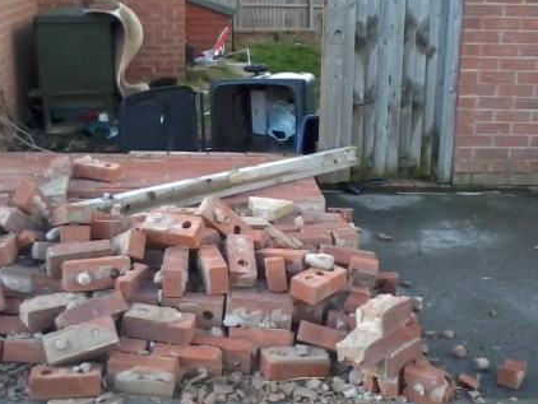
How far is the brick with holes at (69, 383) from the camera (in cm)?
306.1
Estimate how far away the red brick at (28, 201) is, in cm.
392.0
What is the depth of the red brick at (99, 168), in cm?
489.8
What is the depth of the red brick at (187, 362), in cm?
320.3
